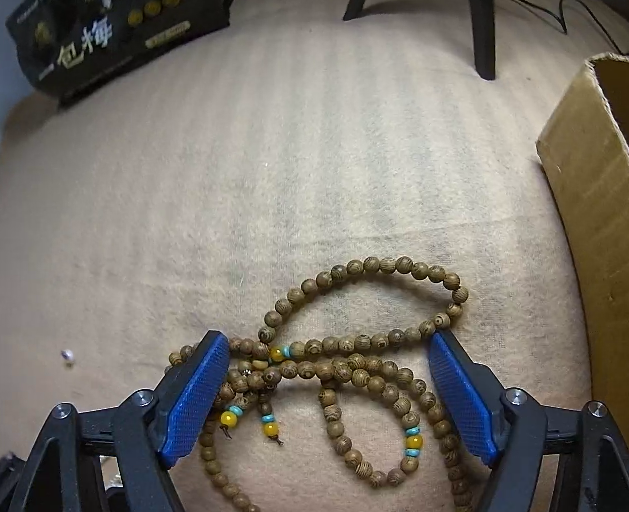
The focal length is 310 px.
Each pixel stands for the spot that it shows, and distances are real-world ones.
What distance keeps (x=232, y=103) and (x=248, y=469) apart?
195mm

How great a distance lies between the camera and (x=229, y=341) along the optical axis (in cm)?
12.0

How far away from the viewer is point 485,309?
107 mm

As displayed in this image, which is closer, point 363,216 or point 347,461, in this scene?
point 347,461

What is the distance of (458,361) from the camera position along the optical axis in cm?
8.7

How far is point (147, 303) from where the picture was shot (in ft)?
0.454

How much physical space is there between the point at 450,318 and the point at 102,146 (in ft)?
0.855

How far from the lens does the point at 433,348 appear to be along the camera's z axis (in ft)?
0.337

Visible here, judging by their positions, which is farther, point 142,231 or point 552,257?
point 142,231

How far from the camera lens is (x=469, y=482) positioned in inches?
3.33

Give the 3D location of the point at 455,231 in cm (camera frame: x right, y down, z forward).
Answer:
(5.8, -1.0, 12.0)

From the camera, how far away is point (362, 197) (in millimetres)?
133

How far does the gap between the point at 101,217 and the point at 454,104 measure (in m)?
0.223

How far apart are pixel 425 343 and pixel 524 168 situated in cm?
9.8

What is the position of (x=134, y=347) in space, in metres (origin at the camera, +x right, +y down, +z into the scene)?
(-0.090, 0.046, 0.132)

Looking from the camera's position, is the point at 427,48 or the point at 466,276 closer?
the point at 466,276

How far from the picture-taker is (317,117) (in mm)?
155
